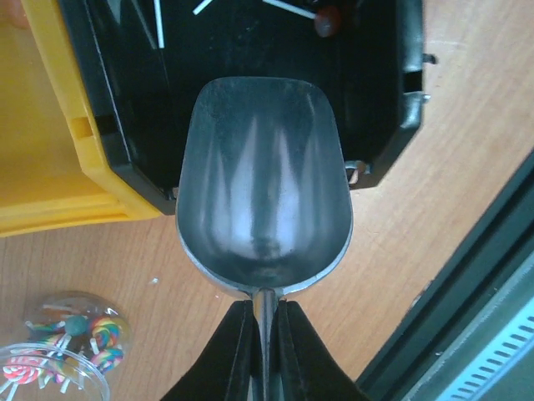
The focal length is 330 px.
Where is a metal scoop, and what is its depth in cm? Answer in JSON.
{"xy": [264, 209], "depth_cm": 11.6}
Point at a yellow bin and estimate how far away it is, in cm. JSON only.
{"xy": [58, 181], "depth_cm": 19.6}
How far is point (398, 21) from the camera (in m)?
0.119
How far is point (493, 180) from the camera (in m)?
0.226
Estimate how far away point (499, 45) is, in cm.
19.0
